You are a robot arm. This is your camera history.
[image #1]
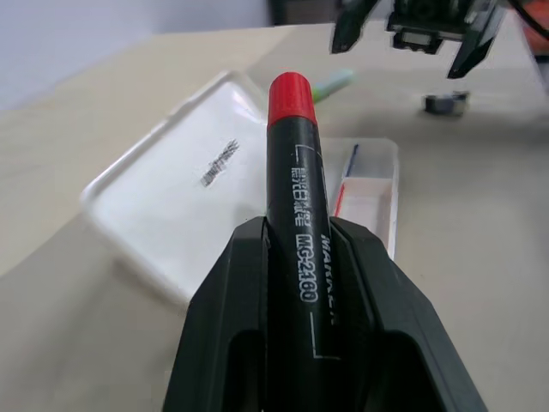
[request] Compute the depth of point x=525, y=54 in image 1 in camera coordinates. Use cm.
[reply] 41.4
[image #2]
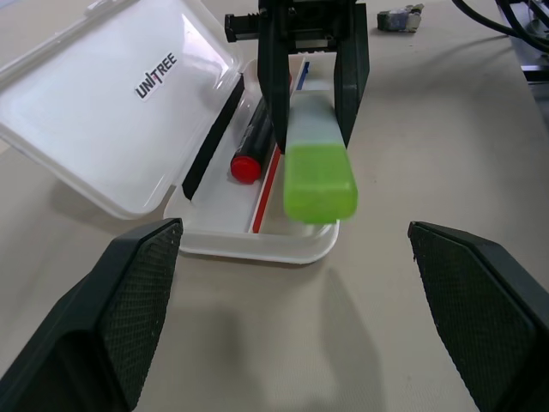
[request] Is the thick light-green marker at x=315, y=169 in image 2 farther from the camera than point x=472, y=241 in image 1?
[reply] no
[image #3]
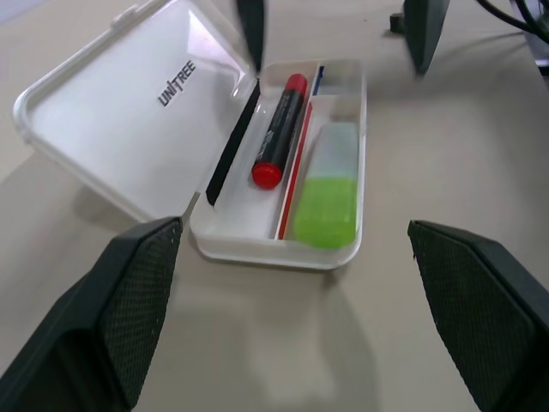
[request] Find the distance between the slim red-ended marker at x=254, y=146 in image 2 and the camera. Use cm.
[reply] 19.3
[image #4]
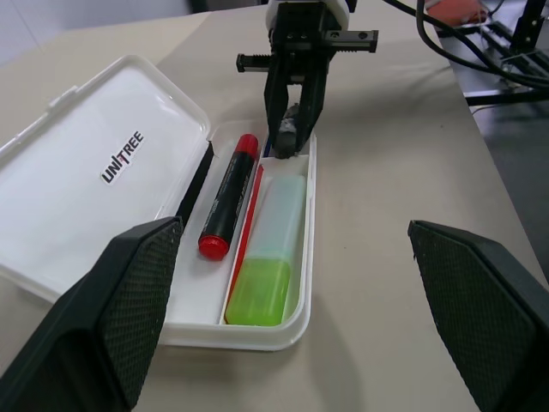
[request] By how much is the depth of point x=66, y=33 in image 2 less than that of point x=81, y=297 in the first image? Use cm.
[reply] 5.8
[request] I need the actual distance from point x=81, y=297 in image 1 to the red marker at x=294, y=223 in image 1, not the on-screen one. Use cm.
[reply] 18.7
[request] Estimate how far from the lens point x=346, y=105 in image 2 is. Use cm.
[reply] 15.9
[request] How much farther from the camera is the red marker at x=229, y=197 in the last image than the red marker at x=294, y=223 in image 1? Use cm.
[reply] 12.2
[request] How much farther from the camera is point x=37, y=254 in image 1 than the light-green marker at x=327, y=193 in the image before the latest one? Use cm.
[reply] 10.3
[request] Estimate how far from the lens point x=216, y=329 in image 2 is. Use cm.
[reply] 14.1
